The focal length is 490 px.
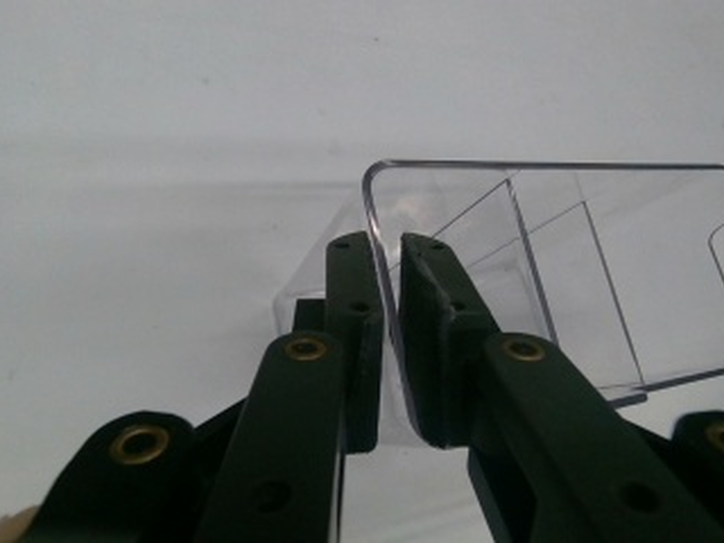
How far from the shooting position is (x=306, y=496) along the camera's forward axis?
0.170 ft

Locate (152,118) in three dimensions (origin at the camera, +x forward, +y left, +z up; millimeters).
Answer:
(201, 87, 63)

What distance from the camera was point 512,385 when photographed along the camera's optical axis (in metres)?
0.068

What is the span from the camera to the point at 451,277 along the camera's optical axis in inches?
3.77

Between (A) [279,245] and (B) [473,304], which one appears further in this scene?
(A) [279,245]

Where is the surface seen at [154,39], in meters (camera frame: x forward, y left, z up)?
(0.213, 0.091, 0.102)

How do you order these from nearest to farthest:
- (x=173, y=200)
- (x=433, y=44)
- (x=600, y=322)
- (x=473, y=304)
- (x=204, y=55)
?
1. (x=473, y=304)
2. (x=173, y=200)
3. (x=204, y=55)
4. (x=600, y=322)
5. (x=433, y=44)

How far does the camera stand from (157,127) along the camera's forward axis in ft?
0.659

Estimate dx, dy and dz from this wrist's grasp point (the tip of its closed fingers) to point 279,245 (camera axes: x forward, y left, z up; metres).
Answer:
(0.091, 0.042, 0.013)

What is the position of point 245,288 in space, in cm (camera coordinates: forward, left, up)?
(19.2, 4.6, -0.7)

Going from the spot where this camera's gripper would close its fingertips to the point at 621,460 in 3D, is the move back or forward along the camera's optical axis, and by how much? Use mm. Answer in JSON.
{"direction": "back", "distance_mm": 56}

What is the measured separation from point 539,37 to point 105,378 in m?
0.300

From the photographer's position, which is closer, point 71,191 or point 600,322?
point 71,191

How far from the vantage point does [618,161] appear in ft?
0.959

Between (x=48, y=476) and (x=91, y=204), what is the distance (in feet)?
0.312

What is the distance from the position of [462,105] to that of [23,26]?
0.666 feet

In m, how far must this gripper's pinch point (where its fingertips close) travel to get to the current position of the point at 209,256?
0.104

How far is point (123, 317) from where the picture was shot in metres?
0.174

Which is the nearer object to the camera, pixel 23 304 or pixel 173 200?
pixel 23 304

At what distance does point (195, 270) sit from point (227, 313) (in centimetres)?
2.1

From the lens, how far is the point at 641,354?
0.247m

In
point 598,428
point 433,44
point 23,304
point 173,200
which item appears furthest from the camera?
point 433,44

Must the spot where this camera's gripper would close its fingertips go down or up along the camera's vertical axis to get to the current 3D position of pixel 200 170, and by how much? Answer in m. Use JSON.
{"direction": "up", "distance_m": 0.044}

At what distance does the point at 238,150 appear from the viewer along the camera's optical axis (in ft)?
0.689

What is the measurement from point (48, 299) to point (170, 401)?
55mm

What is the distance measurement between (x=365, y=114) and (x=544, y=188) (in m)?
0.127

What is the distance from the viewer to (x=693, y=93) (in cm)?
34.1
